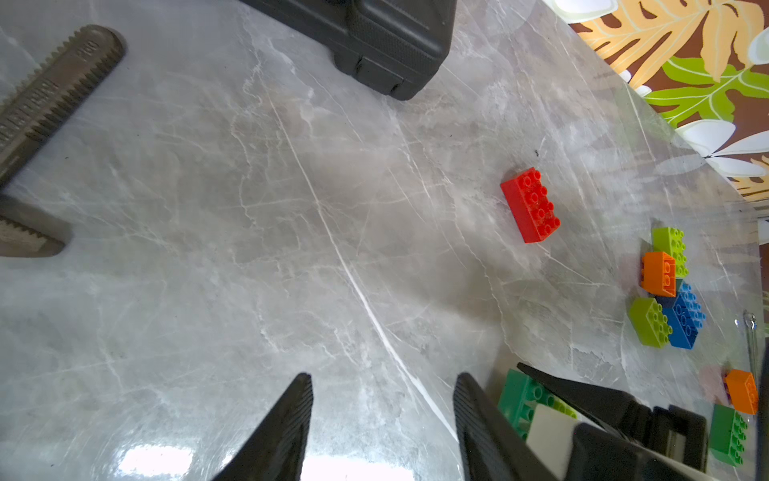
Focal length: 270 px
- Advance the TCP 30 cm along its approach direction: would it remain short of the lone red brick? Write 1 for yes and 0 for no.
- 0
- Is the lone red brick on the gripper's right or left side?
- Right
